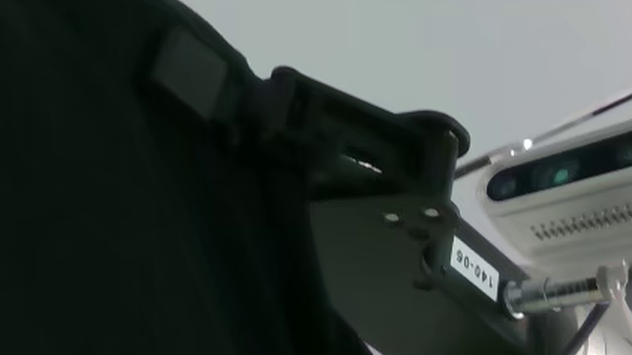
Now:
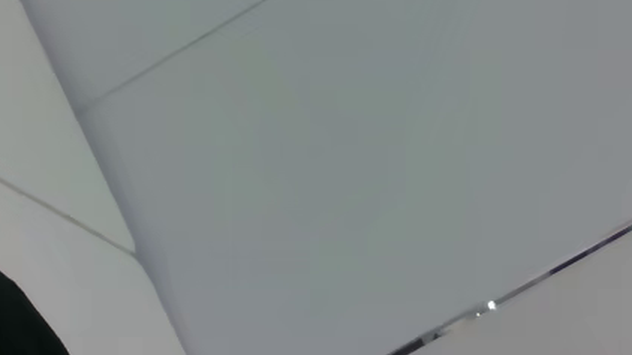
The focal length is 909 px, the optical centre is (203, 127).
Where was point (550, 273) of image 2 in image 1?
out of view
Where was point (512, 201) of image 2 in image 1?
[618, 1]
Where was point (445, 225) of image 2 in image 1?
[532, 27]
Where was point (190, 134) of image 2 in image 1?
out of view
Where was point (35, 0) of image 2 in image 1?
out of view
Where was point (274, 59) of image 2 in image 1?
out of view
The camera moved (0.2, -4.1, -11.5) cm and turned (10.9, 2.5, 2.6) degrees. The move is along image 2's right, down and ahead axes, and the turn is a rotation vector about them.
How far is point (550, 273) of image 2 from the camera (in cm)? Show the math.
Match in image 1: out of view, so can't triangulate
Depth ≈ 80.7 cm
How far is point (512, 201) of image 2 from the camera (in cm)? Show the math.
Match in image 1: (618, 1)
Lens distortion: small
Corrected for the turn = (618, 1) rotated by (-10.9, -2.5, -2.6) degrees = (565, 158)
Disparity in x = 565 − 512 = 53 px
Pixels from centre = 565 − 203 = 362 px
Depth = (focal length × move right − pixels from centre × move ahead) / disparity = (909 × 0.2 − 362 × (-11.5)) / 53 = (181.8 − (-4163)) / 53 = 4344.8 / 53 = 82.0 cm
